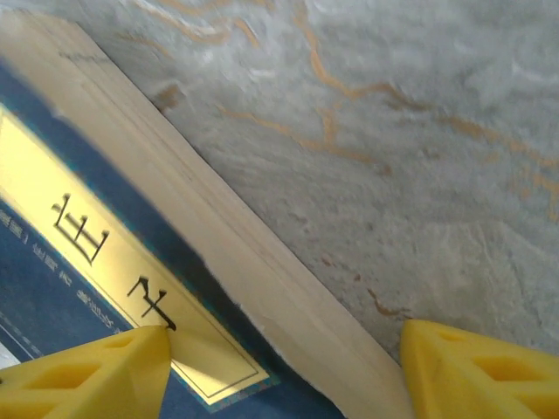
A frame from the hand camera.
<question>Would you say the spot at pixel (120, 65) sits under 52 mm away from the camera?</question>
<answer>No.</answer>
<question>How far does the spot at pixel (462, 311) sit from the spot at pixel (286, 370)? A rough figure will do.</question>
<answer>48 mm.</answer>
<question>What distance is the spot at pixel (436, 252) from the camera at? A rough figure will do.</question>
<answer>84 mm.</answer>
